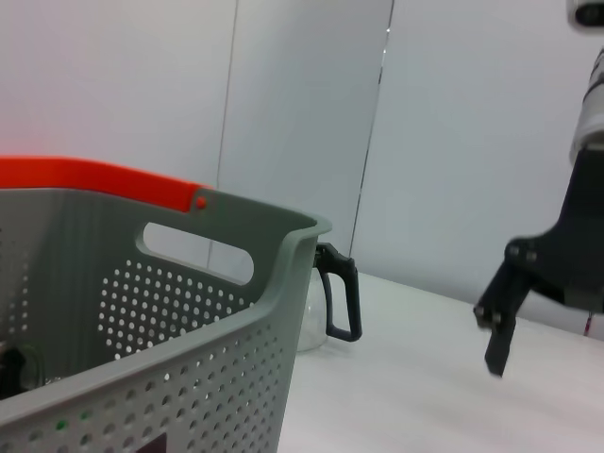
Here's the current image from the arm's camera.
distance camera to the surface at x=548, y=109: 859 millimetres
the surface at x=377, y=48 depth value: 937 millimetres
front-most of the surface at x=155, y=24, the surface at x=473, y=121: The surface at x=155, y=24
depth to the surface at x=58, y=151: 477 millimetres
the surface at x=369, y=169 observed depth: 993 millimetres
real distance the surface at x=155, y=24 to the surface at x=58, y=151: 153 millimetres
